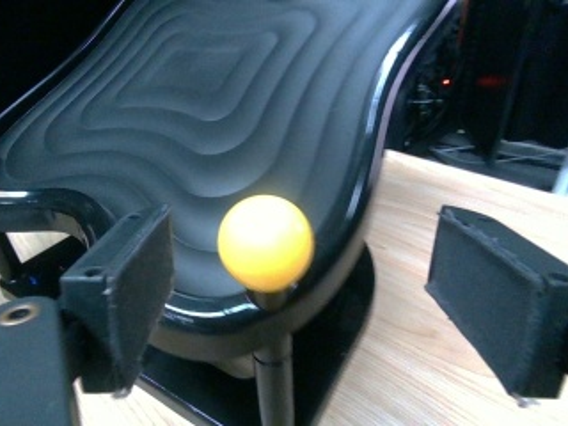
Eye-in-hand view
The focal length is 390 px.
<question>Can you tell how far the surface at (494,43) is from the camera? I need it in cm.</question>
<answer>~155.6 cm</answer>
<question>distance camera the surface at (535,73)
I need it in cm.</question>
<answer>~177.9 cm</answer>
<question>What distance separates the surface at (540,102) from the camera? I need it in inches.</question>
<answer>~72.7 in</answer>
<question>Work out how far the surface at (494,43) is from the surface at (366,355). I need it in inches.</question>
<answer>~67.0 in</answer>
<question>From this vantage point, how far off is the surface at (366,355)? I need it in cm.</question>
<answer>~24.4 cm</answer>
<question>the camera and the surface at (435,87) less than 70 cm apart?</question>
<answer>no</answer>
